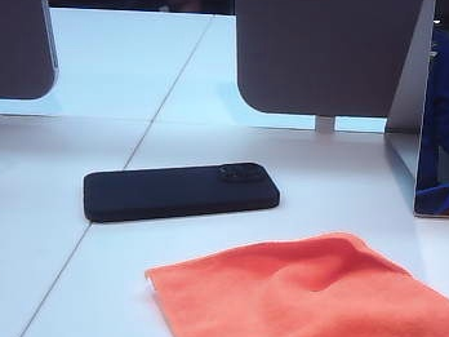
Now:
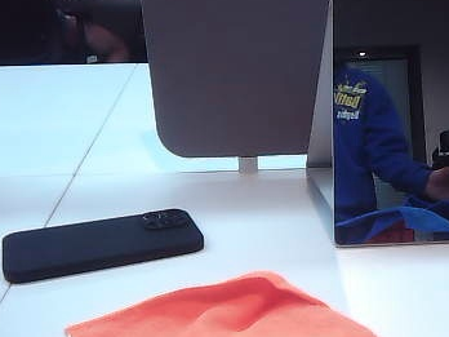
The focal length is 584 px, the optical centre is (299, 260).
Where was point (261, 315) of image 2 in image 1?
[339, 277]
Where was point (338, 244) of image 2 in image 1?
[417, 213]
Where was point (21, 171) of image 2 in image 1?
[101, 113]
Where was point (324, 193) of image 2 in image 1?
[405, 159]
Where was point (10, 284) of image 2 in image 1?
[91, 223]
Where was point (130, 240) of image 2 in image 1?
[208, 190]
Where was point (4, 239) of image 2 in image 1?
[86, 178]
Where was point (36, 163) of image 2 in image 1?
[115, 106]
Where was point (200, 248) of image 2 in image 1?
[276, 204]
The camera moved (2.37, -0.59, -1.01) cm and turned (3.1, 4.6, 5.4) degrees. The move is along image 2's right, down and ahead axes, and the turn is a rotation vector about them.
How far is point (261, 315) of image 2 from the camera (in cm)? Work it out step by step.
Same point in image 1: (339, 277)
Lens distortion: small
With the camera's turn undone = (339, 277) rotated by (-3.1, -4.6, -5.4) degrees = (295, 307)
Parallax in x = 295 - 261 = 34 px
Pixels from centre = 295 - 299 = -4 px
Depth = (focal length * move right - pixels from centre * move ahead) / parallax = (584 * 2.37 - (-4) * (-1.01)) / 34 = (1384.08 - 4.04) / 34 = 1380.04 / 34 = 40.6 cm
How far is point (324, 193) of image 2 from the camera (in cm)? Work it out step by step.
Same point in image 1: (405, 159)
Lens distortion: small
With the camera's turn undone = (405, 159) rotated by (-3.1, -4.6, -5.4) degrees = (348, 185)
Parallax in x = 348 - 324 = 24 px
Pixels from centre = 348 - 299 = 49 px
Depth = (focal length * move right - pixels from centre * move ahead) / parallax = (584 * 2.37 - 49 * (-1.01)) / 24 = (1384.08 - (-49.49)) / 24 = 1433.57 / 24 = 59.7 cm
